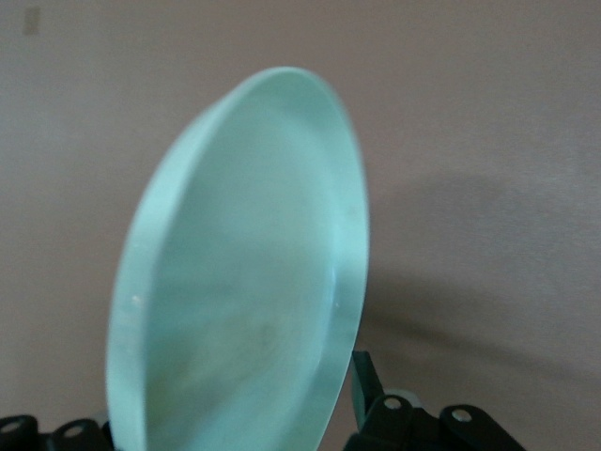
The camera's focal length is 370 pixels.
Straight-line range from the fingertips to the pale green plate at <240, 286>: 0.041 metres.
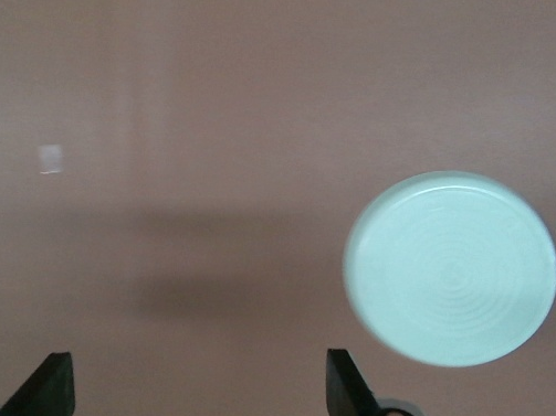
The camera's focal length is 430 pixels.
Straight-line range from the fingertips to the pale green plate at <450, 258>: 0.279 metres.
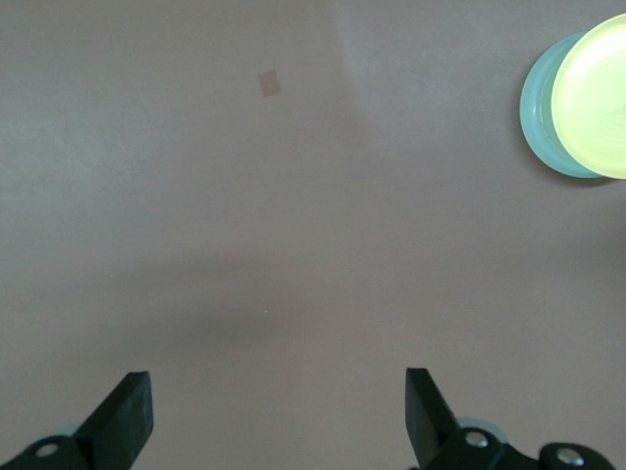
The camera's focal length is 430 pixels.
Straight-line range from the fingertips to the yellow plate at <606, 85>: 0.443 metres.
